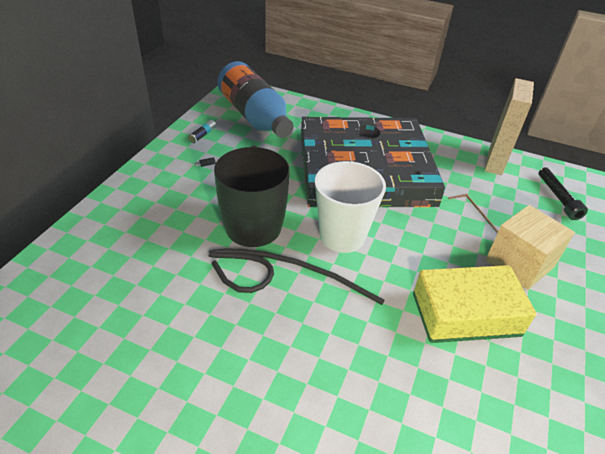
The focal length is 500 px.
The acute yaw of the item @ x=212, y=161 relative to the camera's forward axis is 64°.
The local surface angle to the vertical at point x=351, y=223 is 8°.
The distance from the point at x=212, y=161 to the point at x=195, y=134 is 2.5 inches.
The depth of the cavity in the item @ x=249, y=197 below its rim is 3.4 inches.
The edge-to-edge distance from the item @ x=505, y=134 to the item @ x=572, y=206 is 1.8 inches.
